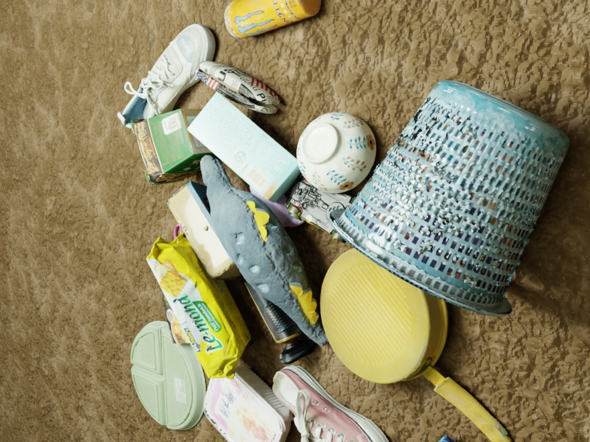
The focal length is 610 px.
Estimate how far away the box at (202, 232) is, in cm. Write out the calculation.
Edge pixels: (189, 182), (227, 278)
Physical size parallel to the image plane ≈ 17.4 cm
Size in pixels = √((227 - 189)² + (278 - 182)²) = 103 px
Distance from the camera = focal length × physical size / size in pixels = 610 × 17.4 / 103 = 103.0 cm
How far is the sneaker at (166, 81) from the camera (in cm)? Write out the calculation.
Edge pixels: (120, 122), (213, 35)
Physical size parallel to the image plane ≈ 22.1 cm
Size in pixels = √((213 - 120)² + (122 - 35)²) = 127 px
Distance from the camera = focal length × physical size / size in pixels = 610 × 22.1 / 127 = 106.1 cm
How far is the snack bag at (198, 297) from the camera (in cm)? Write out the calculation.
Edge pixels: (158, 237), (232, 377)
Physical size parallel to the image plane ≈ 26.1 cm
Size in pixels = √((232 - 158)² + (377 - 237)²) = 158 px
Distance from the camera = focal length × physical size / size in pixels = 610 × 26.1 / 158 = 100.8 cm
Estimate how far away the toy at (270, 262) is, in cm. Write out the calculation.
Edge pixels: (203, 156), (320, 345)
Physical size parallel to the image plane ≈ 33.5 cm
Size in pixels = √((320 - 203)² + (345 - 156)²) = 222 px
Distance from the camera = focal length × physical size / size in pixels = 610 × 33.5 / 222 = 92.0 cm
